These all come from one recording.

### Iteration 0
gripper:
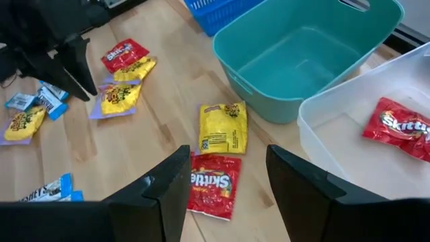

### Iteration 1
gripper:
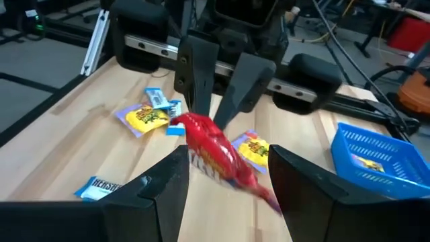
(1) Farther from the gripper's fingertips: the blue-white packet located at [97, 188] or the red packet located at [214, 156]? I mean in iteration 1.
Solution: The blue-white packet.
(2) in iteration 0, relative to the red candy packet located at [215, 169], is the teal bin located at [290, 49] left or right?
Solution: Right.
